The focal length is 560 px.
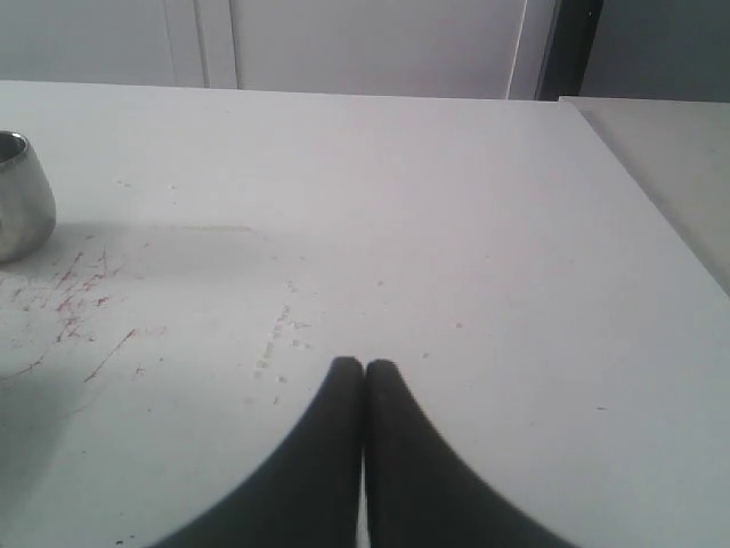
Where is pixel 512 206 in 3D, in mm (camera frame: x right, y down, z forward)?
(132, -39, 499)

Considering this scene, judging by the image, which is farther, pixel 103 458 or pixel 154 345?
pixel 154 345

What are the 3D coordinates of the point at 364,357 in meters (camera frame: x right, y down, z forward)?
(0.000, 0.066, 0.344)

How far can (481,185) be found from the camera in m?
0.529

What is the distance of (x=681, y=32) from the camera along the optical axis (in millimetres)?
981

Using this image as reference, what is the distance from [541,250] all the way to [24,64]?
3.596 feet

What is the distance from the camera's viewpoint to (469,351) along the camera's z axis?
35.1 cm

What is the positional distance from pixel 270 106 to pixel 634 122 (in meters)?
0.428

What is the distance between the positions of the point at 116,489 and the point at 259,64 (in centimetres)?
97.7

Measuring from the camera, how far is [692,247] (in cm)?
45.1

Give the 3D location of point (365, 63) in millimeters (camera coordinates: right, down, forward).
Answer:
(4, -372, 1126)

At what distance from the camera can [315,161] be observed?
1.840ft

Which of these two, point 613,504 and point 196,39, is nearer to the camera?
point 613,504

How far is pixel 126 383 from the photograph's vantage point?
32.2 cm

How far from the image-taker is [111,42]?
1080 millimetres

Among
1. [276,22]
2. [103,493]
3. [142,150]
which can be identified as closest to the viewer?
[103,493]

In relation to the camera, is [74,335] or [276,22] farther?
[276,22]

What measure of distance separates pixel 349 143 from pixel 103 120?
0.273m

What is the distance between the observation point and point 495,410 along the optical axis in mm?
315

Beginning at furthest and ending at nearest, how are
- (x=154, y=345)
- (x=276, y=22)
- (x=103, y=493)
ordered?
(x=276, y=22), (x=154, y=345), (x=103, y=493)

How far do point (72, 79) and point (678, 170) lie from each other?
1.077 metres

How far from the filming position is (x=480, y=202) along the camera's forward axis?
19.81 inches

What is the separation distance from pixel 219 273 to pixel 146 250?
0.065 meters
